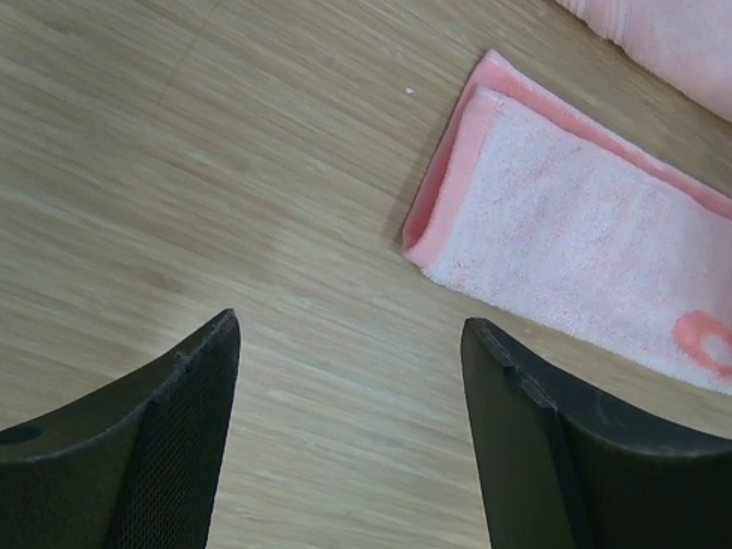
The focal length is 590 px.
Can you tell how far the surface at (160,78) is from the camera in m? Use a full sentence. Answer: The surface at (160,78) appears at a camera distance of 0.276 m.
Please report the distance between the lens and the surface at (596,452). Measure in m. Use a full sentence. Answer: The scene depth at the surface at (596,452) is 0.068 m.
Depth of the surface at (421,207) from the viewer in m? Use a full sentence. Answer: The z-distance from the camera to the surface at (421,207) is 0.326 m.
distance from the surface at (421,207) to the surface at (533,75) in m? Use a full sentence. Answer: The straight-line distance between the surface at (421,207) and the surface at (533,75) is 0.105 m.
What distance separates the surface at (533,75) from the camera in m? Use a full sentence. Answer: The camera sees the surface at (533,75) at a depth of 0.339 m.
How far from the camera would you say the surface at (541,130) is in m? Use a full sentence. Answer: The camera sees the surface at (541,130) at a depth of 0.338 m.
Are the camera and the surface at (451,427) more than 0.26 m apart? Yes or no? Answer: yes
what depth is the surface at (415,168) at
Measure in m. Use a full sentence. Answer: Judging by eye, the surface at (415,168) is 0.324 m from the camera.
